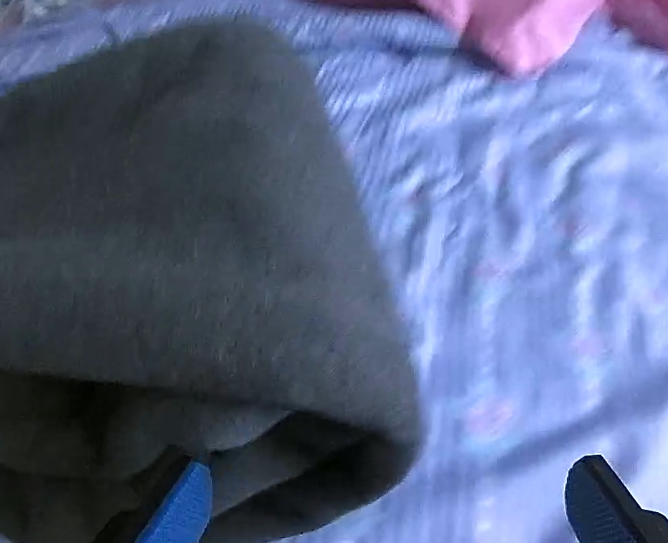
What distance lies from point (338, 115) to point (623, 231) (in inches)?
8.18

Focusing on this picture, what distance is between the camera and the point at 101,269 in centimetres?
12.0

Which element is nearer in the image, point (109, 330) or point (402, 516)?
point (109, 330)

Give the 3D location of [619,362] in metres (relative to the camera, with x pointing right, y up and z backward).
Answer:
(0.138, -0.043, -0.212)

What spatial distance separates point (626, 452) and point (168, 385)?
0.608ft

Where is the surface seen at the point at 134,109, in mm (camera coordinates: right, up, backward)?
(-81, 66, -184)

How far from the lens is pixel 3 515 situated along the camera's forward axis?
0.15 m

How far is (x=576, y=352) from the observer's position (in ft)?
0.71

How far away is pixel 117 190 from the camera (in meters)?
0.16

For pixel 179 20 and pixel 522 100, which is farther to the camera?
pixel 179 20

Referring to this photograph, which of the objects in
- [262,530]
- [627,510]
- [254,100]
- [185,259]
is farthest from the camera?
[254,100]

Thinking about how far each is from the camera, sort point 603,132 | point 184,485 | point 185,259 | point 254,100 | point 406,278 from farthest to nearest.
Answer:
1. point 603,132
2. point 406,278
3. point 254,100
4. point 185,259
5. point 184,485

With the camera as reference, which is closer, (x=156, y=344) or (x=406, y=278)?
(x=156, y=344)

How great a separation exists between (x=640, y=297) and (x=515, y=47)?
267mm

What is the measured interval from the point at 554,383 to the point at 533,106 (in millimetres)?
252

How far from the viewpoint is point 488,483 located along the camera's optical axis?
0.18 m

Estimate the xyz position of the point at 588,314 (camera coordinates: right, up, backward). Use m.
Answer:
(0.130, -0.020, -0.233)

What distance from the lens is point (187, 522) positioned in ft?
0.30

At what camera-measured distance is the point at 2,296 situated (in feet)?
0.37

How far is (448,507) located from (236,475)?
84 millimetres

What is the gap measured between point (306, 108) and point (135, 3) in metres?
0.50

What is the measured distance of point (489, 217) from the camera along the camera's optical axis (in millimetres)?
280

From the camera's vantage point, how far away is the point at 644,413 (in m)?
0.19
